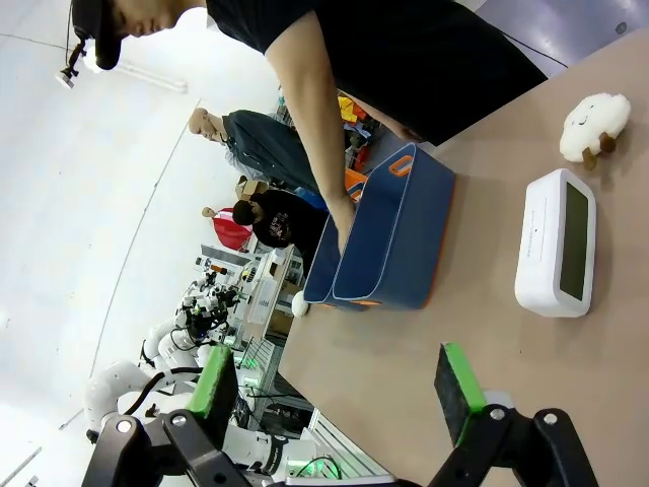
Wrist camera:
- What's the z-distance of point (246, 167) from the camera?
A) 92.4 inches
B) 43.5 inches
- A
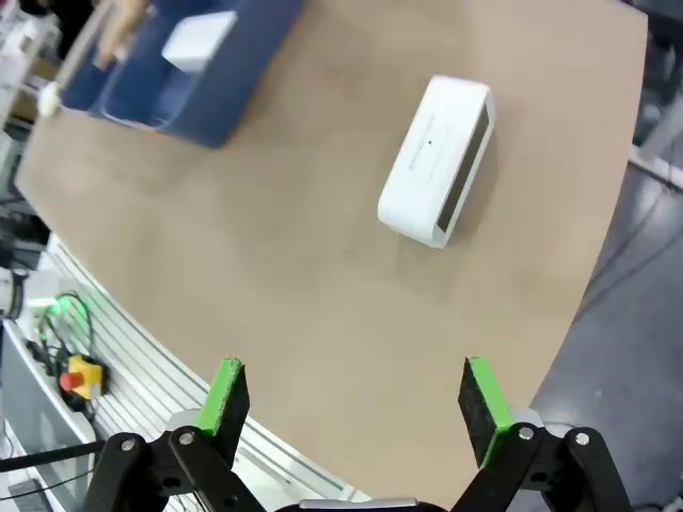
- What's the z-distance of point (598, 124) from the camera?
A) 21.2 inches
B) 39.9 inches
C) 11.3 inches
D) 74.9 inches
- C
